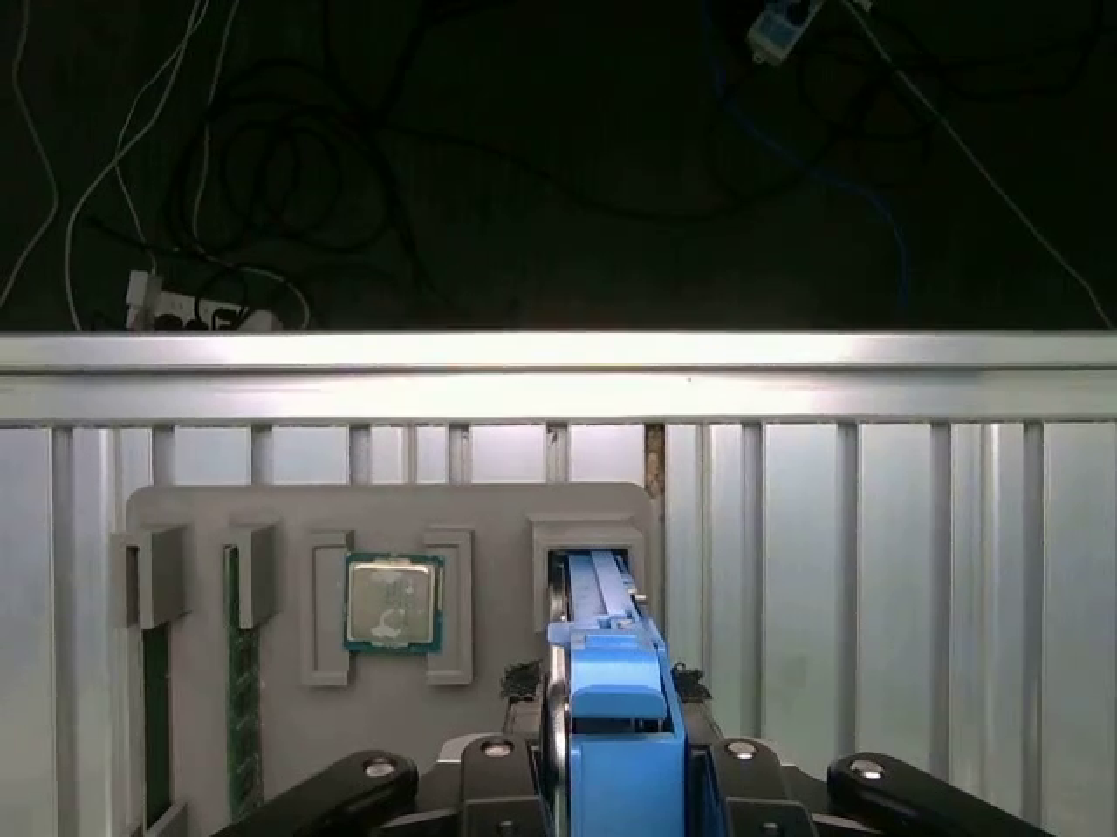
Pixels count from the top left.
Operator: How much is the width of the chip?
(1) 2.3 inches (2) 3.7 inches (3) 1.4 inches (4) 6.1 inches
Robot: (3)
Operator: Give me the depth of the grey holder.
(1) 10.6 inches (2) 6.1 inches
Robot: (1)
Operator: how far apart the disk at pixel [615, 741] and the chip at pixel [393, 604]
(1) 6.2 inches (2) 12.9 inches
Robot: (1)
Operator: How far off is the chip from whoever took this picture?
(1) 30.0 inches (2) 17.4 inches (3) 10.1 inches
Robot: (3)
